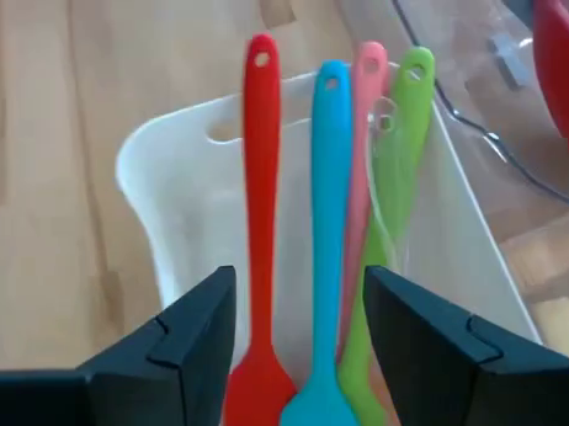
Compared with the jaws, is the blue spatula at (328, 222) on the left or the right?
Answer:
right
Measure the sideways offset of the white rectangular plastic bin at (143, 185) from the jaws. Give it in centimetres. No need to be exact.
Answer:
7 left
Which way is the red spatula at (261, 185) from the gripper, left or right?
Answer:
left
